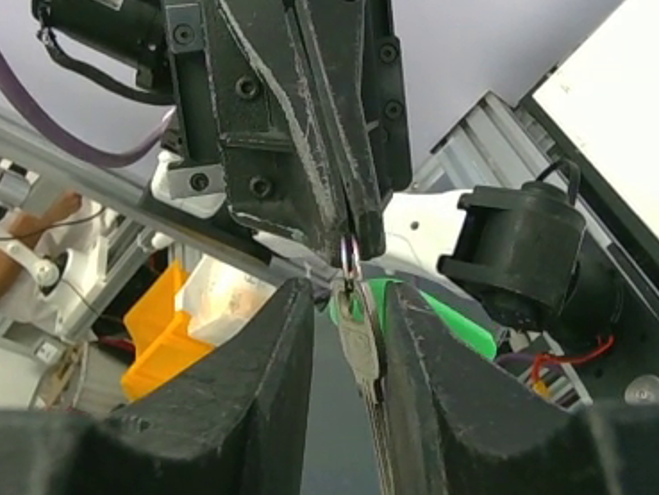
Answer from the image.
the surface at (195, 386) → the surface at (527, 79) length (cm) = 71
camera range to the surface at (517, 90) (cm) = 74
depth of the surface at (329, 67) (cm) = 18
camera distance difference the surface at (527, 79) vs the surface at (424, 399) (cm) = 64
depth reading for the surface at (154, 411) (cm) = 8
